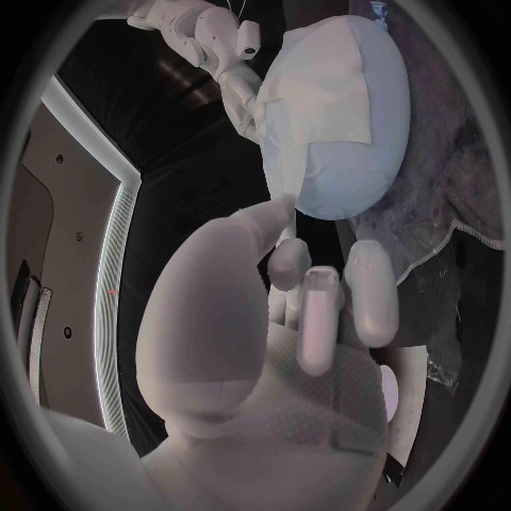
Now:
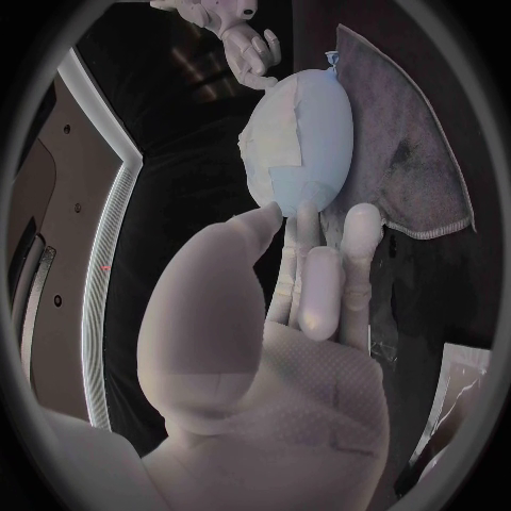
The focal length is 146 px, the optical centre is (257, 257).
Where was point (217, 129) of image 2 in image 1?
[214, 132]
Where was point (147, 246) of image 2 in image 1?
[153, 265]
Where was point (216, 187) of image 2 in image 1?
[219, 193]
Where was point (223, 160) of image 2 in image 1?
[223, 163]
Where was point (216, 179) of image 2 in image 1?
[219, 184]
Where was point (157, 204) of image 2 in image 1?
[159, 221]
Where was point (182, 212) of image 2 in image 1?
[186, 225]
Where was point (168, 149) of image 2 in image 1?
[166, 162]
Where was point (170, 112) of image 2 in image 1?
[163, 123]
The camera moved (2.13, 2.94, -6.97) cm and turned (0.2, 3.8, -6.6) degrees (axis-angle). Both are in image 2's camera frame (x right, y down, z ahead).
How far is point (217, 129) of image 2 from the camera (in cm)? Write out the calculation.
In image 1: (214, 132)
Lens distortion: too large to triangulate
Estimated depth ≈ 102.7 cm
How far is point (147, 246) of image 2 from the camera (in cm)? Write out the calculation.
In image 1: (153, 265)
Lens distortion: too large to triangulate
Estimated depth ≈ 94.4 cm
